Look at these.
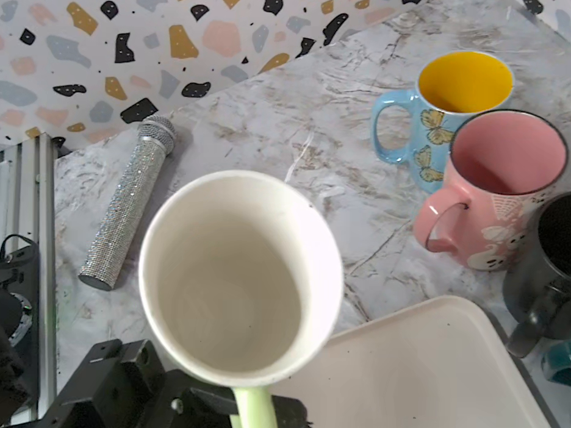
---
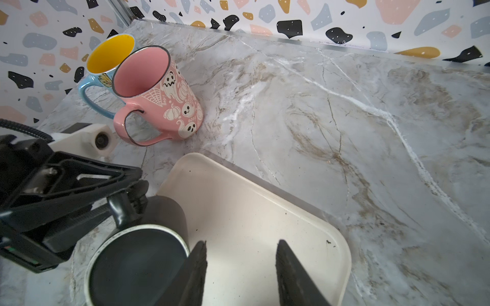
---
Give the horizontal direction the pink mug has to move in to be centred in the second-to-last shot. Left
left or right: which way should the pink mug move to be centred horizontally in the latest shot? Right
